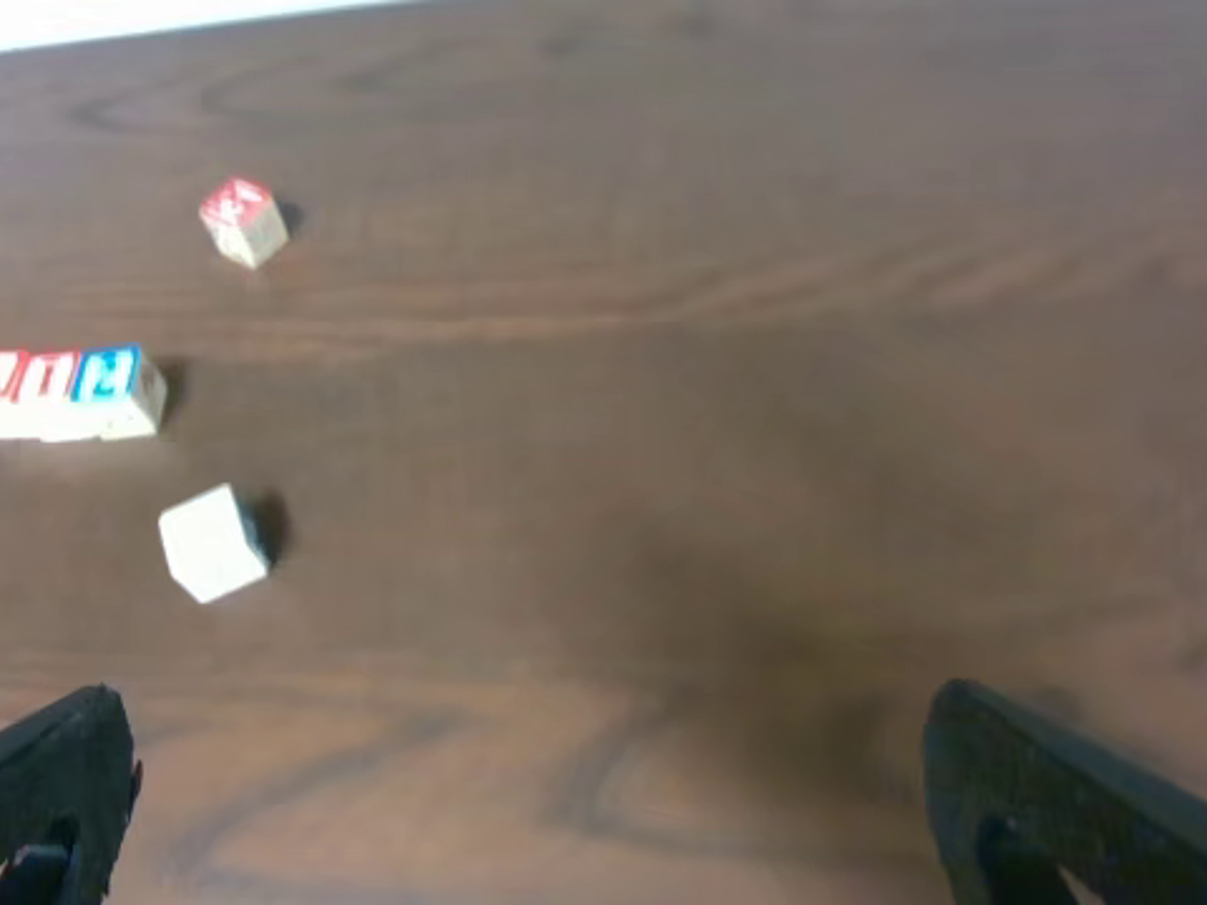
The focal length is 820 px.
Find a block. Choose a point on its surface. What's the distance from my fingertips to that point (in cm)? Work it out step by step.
Where the fingertips would meet: at (514, 748), depth: about 9.5 cm
Block: at (207, 526), depth: about 32.6 cm
Forward = object depth - fingertip depth = 32.6 - 9.5 = 23.1 cm
Right of the fingertips: about -12.3 cm
Down from the fingertips: about -0.4 cm
Total distance = sqrt(forward^2 + right^2 + down^2) = sqrt(23.1^2 + (-12.3)^2 + (-0.4)^2) = 26.2 cm
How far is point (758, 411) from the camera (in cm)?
36.3
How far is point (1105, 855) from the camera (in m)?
0.063
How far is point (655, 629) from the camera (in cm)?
31.3
